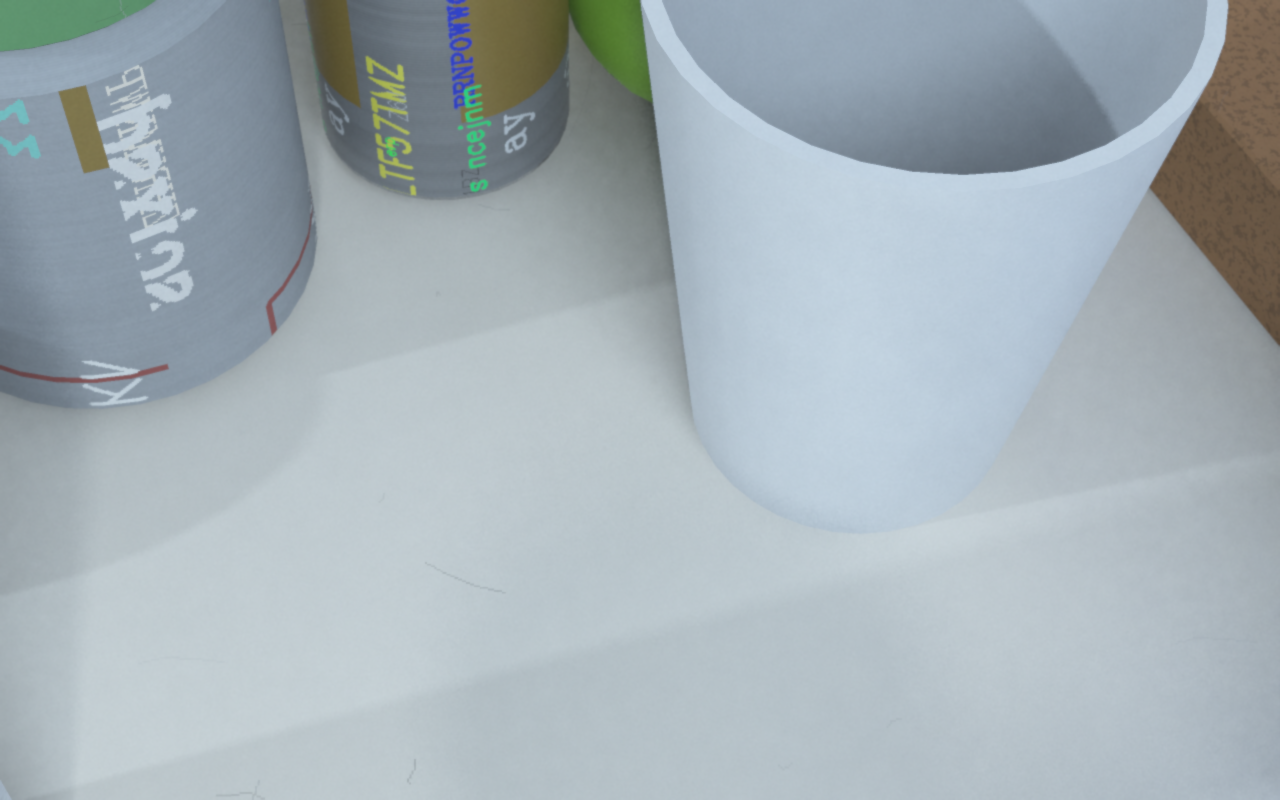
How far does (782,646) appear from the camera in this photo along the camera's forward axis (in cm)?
35.0

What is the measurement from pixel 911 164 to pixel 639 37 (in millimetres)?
61

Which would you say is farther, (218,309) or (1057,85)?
(218,309)

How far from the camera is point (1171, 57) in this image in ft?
0.99

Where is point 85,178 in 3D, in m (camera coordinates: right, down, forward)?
(-0.091, -0.036, 0.319)

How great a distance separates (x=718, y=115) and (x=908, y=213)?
0.03 meters

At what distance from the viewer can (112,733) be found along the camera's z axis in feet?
1.11

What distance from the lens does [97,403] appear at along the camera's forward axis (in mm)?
368

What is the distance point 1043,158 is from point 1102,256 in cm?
4.8

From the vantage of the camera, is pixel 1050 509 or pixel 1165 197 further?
pixel 1165 197

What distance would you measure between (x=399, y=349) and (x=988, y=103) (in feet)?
0.41

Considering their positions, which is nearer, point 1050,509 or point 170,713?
point 170,713

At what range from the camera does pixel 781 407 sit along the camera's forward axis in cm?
33.0

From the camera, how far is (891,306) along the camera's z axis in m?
0.29

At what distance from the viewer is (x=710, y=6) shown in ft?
1.07

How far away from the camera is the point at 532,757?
336mm

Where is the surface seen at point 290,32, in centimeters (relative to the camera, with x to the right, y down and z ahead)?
(-7.8, -8.2, 43.6)
